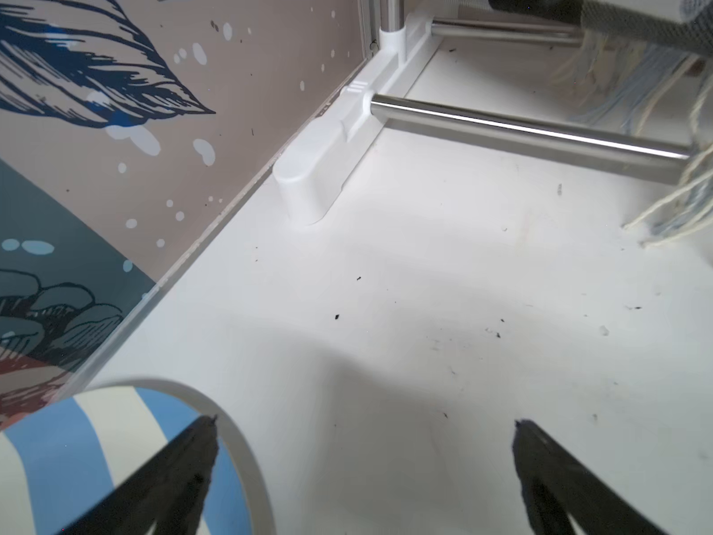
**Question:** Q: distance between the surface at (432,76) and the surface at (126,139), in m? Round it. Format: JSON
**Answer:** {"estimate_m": 0.31}

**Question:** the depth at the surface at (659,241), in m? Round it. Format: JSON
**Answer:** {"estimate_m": 0.19}

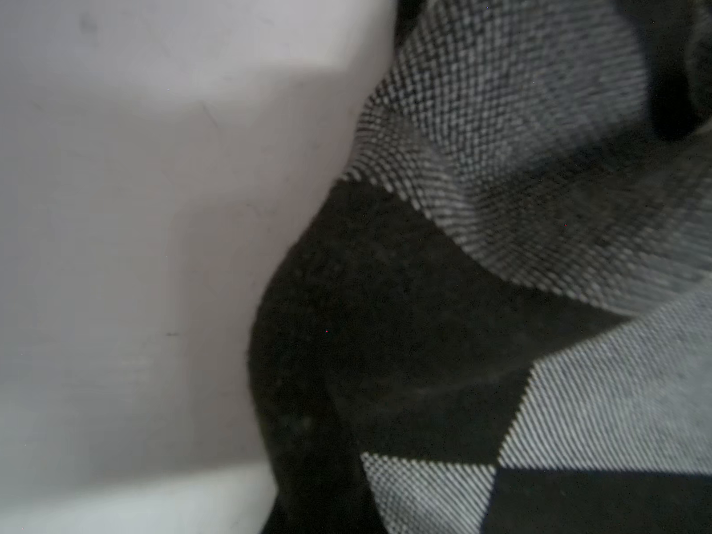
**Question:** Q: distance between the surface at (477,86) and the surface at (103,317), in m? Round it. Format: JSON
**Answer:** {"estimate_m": 0.11}

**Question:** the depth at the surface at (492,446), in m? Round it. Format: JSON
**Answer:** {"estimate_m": 0.10}

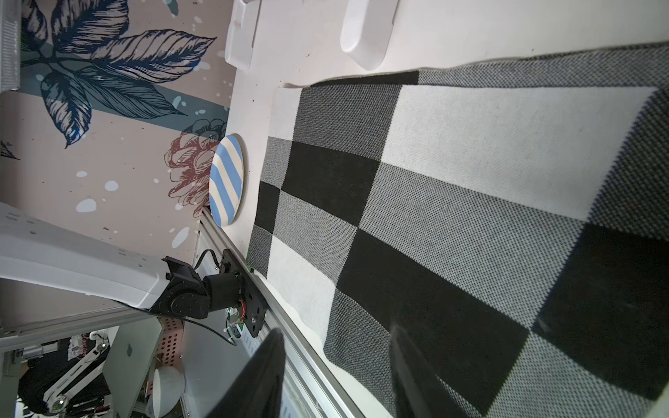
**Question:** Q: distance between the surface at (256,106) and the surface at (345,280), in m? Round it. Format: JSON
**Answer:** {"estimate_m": 0.37}

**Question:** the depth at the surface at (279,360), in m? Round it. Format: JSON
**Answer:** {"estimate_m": 0.09}

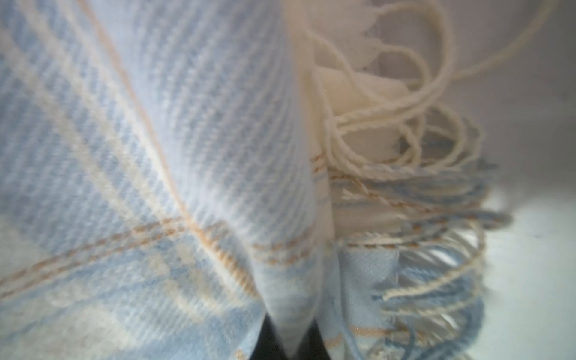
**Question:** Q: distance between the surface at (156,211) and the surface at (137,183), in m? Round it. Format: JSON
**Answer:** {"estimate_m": 0.01}

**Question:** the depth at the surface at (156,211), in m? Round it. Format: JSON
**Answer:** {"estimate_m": 0.07}

